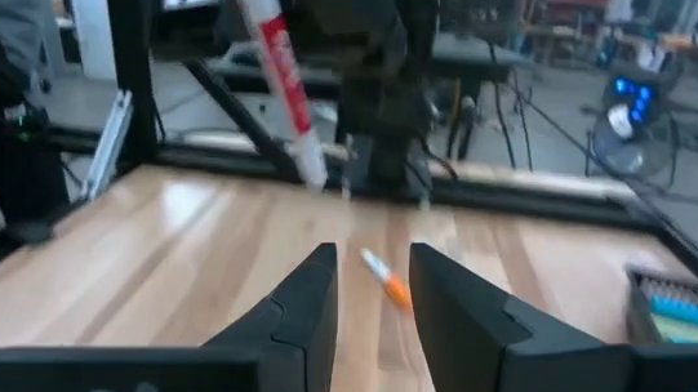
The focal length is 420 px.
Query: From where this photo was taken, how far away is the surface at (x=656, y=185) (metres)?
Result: I'd say 2.96 m.
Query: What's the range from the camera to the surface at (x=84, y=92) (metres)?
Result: Roughly 3.49 m from the viewpoint.
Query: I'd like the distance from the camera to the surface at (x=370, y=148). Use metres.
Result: The surface at (x=370, y=148) sits about 0.57 m away.
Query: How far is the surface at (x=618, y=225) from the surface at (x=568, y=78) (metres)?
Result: approx 4.51 m
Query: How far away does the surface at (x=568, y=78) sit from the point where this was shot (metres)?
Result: The surface at (x=568, y=78) sits about 4.43 m away.
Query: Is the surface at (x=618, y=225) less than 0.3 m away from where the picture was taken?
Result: Nope
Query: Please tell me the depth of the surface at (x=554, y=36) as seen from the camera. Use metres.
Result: I'd say 4.40 m.
